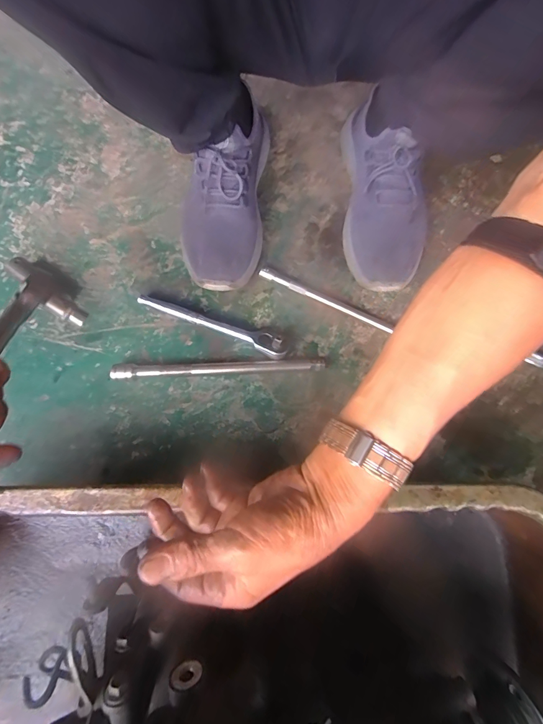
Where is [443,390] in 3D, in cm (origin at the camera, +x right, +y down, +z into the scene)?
(9.5, 1.6, 20.0)

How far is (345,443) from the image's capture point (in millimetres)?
223

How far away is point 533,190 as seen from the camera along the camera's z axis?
0.642ft

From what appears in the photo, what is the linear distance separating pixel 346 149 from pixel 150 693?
0.600 metres

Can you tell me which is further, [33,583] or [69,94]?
[69,94]

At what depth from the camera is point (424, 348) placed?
0.682 feet

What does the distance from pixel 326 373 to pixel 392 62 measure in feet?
1.050

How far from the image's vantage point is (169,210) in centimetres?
49.1

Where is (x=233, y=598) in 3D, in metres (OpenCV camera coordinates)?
(-0.023, 0.144, 0.220)

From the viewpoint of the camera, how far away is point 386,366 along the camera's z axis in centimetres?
22.5

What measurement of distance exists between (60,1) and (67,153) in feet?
1.140

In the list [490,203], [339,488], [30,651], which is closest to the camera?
[339,488]

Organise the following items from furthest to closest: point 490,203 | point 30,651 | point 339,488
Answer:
point 490,203
point 30,651
point 339,488

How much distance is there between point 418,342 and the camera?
0.695 feet

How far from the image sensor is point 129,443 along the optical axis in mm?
418

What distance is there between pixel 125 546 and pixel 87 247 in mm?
364

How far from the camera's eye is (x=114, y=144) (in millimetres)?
513

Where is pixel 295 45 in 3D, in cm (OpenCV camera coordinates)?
(2.3, -30.3, 34.7)

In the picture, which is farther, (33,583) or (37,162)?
(37,162)

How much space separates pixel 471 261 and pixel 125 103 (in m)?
0.285

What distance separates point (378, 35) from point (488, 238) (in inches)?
9.93

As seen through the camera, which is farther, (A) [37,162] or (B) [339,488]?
(A) [37,162]

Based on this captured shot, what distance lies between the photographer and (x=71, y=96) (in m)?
0.526
